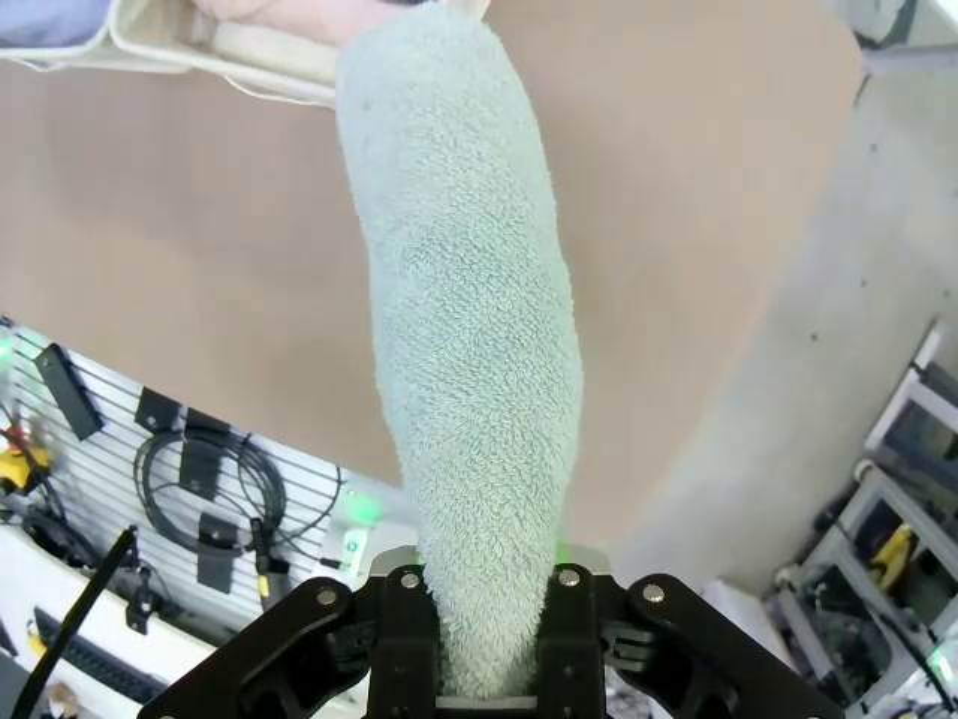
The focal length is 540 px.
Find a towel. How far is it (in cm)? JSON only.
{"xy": [470, 292], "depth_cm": 12.3}
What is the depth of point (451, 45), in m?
0.153
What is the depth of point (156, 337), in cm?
46.5
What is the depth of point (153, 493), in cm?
69.2
